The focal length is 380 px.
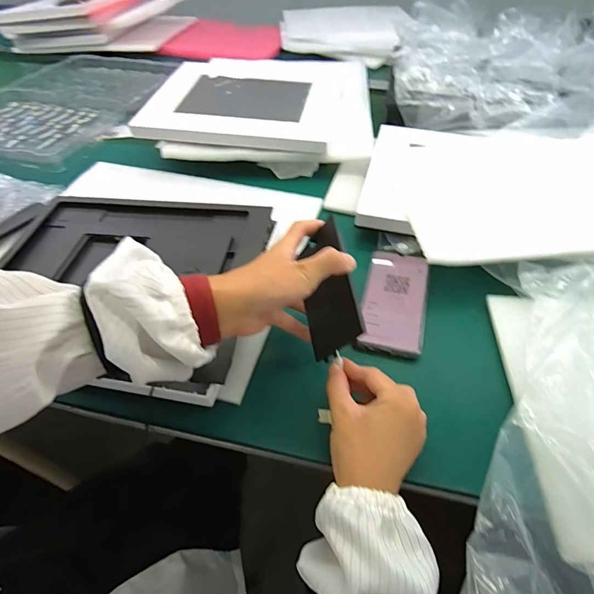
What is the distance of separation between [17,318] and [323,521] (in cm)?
22.1

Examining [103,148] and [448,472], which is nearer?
[448,472]

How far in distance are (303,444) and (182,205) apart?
0.34 metres

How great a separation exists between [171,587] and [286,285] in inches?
15.45

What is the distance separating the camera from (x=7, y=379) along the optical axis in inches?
8.47

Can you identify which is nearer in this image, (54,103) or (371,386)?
(371,386)

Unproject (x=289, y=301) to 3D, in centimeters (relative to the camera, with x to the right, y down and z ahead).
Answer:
(-0.4, 0.4, 29.8)

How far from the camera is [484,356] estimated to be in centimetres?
37.6

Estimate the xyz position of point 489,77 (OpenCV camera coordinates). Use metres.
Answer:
(0.328, -0.369, 0.616)

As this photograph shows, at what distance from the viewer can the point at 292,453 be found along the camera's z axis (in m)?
0.33

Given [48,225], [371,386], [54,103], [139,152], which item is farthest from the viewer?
[54,103]

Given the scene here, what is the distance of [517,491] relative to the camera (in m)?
0.25

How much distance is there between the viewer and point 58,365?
9.42 inches

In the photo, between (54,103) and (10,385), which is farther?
(54,103)

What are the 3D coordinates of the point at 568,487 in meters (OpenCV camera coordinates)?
(0.208, 0.145, 0.269)

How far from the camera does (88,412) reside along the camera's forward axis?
37.1 centimetres

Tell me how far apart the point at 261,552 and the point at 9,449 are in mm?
640

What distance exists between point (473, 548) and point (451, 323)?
0.760ft

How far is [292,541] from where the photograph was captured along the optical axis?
3.180 ft

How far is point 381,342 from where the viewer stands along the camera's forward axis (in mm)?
383

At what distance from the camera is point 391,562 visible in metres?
0.22

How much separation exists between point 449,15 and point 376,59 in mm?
251

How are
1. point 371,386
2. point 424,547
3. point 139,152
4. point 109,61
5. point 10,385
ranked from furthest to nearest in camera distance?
1. point 109,61
2. point 139,152
3. point 371,386
4. point 424,547
5. point 10,385
